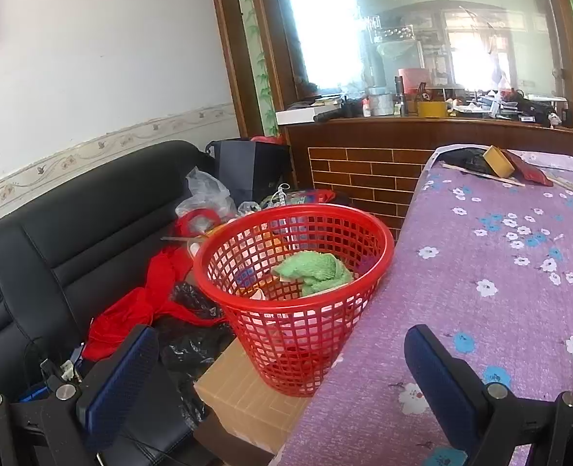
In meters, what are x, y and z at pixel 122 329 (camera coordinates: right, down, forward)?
(-0.485, 0.285, 0.757)

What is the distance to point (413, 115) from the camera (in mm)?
949

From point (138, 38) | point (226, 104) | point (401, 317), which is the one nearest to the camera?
point (401, 317)

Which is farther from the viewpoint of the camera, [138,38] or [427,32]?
[138,38]

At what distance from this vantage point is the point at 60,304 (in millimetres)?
723

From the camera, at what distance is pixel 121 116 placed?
1.14m

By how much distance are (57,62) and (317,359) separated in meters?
1.42

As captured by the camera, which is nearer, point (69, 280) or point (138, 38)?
point (69, 280)

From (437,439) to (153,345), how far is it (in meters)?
0.16

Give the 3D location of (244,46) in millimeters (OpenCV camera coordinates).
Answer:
(-215, -975, 1329)

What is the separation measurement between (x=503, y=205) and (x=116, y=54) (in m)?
1.53

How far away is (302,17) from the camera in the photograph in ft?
3.90

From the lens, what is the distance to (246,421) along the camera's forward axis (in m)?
0.34

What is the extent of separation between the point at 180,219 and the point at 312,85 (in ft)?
2.93

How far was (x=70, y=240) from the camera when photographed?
31.86 inches

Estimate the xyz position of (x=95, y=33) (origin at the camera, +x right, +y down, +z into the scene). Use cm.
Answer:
(-86.2, -91.5, 92.2)

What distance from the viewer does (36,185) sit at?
0.86m

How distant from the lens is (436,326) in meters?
0.21

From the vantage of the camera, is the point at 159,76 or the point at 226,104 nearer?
the point at 159,76

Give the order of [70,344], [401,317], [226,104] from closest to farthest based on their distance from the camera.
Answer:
[401,317]
[70,344]
[226,104]

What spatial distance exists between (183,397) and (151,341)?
1.879ft

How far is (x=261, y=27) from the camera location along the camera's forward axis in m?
1.12

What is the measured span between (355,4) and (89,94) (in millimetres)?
1220
